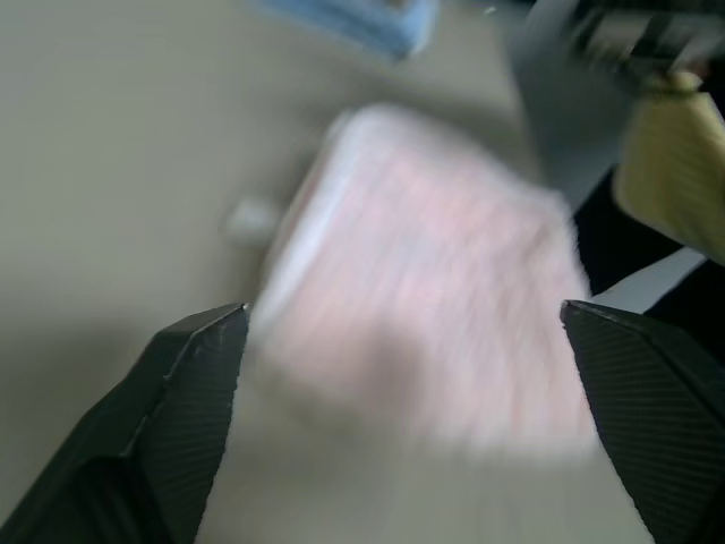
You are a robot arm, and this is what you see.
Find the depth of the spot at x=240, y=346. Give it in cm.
9.4 centimetres
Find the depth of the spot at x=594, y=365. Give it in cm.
8.9 centimetres
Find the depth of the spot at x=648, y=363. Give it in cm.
7.2 centimetres
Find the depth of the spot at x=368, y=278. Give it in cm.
18.6 centimetres
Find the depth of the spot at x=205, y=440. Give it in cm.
7.4 centimetres
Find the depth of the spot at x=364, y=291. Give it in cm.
18.1 centimetres
